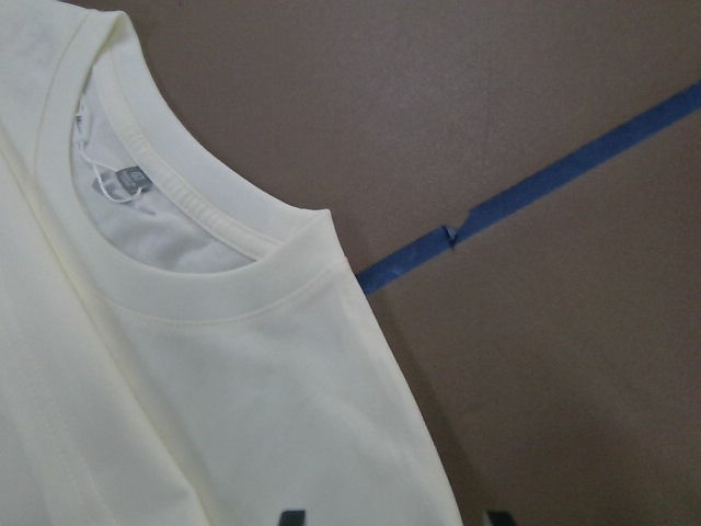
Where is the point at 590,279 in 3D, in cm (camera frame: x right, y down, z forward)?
(8.8, 0.7, 18.6)

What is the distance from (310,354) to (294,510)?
5.6cm

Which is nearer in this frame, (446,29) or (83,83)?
(446,29)

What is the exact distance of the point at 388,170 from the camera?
21.6 centimetres

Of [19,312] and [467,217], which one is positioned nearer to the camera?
[467,217]

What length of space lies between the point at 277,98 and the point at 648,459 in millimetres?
208

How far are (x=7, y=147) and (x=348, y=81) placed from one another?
0.18m

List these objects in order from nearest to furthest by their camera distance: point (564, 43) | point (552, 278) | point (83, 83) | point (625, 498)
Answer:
1. point (625, 498)
2. point (552, 278)
3. point (564, 43)
4. point (83, 83)

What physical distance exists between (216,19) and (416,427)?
22.3cm

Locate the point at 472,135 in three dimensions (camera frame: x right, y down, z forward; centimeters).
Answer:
(5.1, -5.3, 21.3)

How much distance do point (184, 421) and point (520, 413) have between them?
0.13 meters

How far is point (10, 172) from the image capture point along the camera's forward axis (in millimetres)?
260

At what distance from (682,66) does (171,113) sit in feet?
0.75

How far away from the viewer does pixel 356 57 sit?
237 millimetres

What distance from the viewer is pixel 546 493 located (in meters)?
0.17

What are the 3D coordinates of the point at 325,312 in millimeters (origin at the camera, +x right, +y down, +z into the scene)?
(-10, 20, 201)

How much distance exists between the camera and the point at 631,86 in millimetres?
205

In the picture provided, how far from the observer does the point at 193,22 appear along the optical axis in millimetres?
265

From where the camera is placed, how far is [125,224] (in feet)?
0.77

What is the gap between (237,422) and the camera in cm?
19.7

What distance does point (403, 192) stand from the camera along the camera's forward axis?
21.1 cm

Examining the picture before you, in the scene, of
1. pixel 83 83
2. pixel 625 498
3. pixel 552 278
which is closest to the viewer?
pixel 625 498
